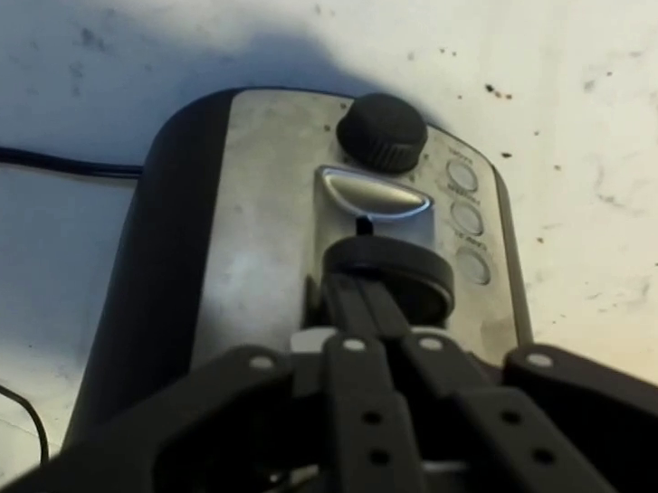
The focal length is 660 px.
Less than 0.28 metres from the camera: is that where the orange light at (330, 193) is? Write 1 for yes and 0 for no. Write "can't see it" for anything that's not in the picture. can't see it
